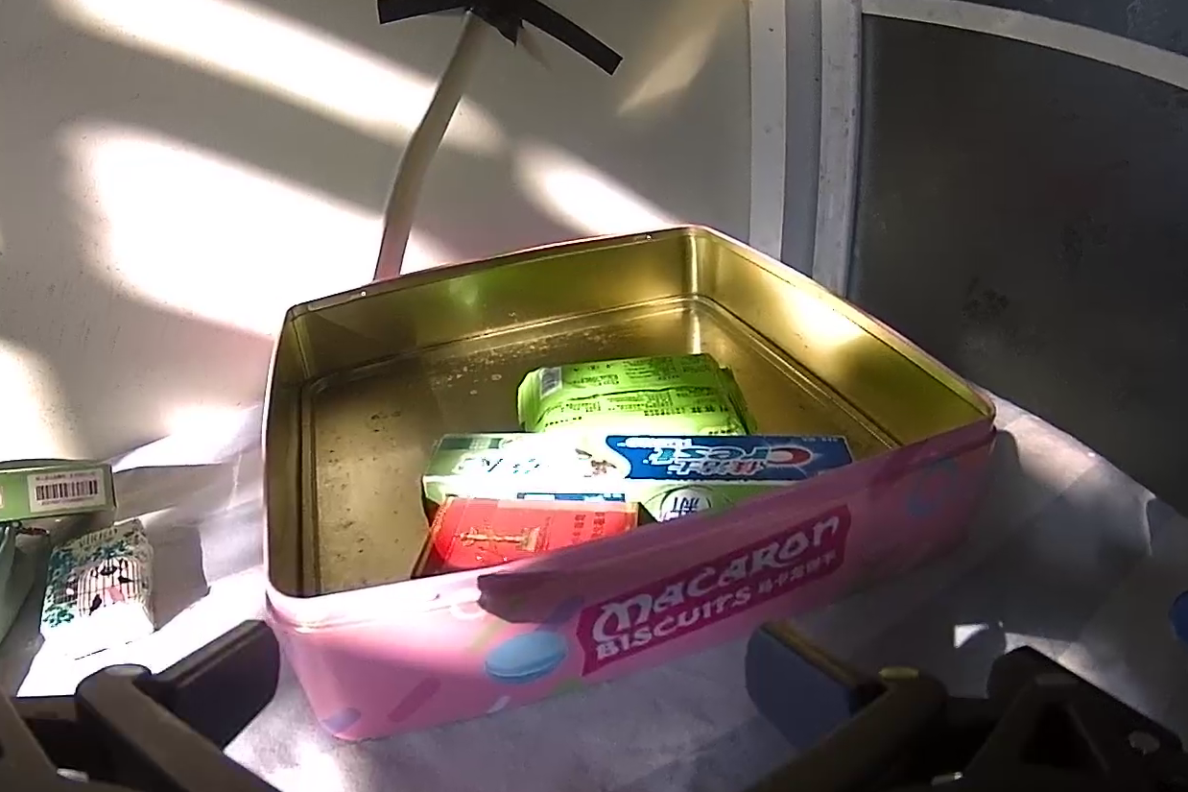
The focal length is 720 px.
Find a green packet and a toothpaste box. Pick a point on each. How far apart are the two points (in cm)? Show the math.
Green packet: pixel (683, 395), depth ≈ 37.6 cm
Toothpaste box: pixel (673, 477), depth ≈ 30.8 cm
Difference across the image ≈ 4.8 cm
Depth difference = 37.6 - 30.8 = 6.8 cm
Total distance = √(difference across the image² + depth difference²) = √(4.8² + 6.8²) = 8.3 cm
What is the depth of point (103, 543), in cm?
32.8
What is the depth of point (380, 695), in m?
0.236
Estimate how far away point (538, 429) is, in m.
0.384
